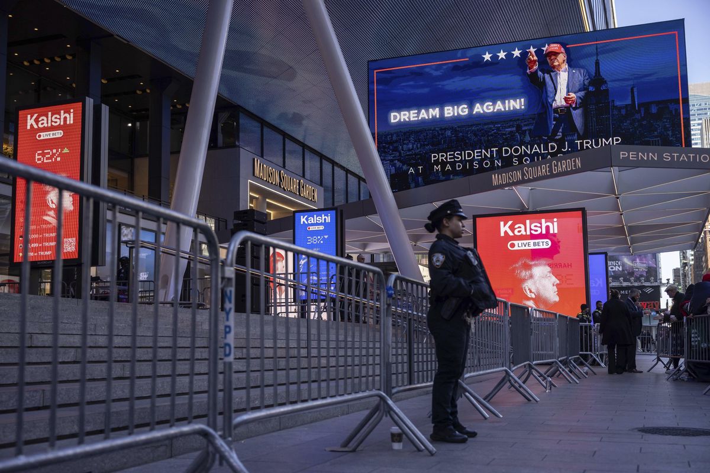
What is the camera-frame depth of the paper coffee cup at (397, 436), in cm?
552.0
